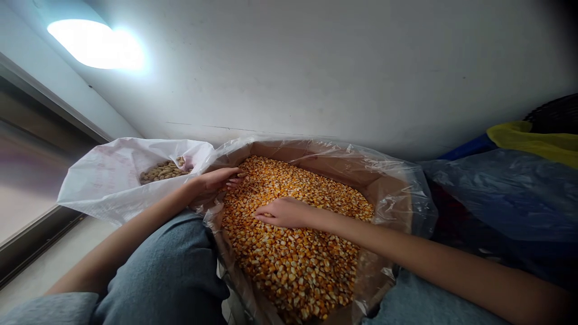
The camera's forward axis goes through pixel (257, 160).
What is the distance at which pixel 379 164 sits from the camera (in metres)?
0.368

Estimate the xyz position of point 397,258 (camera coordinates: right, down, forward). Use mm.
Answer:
(168, 156, 171)

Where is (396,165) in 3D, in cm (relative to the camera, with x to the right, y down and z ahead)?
(34.1, 1.4, 34.9)

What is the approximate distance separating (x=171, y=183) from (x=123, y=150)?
0.325 meters

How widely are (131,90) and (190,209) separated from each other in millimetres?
514

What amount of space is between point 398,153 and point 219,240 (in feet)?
1.878

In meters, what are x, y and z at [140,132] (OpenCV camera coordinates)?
(-0.520, -0.171, 0.628)

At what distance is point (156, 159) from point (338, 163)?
659 mm

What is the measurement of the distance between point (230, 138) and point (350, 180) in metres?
0.465

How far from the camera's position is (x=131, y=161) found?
0.469m

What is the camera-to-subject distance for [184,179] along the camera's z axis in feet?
1.069

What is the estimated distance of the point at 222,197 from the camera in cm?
37.3

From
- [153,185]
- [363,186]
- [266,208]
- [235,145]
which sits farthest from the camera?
[363,186]

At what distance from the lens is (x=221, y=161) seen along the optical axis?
37.7 cm

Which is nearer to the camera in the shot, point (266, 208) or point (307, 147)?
point (266, 208)

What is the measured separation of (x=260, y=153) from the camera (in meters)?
0.484

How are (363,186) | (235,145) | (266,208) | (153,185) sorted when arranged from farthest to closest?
(363,186) → (235,145) → (153,185) → (266,208)

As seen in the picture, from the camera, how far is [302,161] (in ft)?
1.706

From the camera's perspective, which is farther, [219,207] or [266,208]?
[219,207]

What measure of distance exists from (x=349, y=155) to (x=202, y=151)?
0.501 metres

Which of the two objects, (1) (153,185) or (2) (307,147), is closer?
(1) (153,185)

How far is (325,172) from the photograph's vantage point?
1.703ft

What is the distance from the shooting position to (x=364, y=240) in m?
0.190
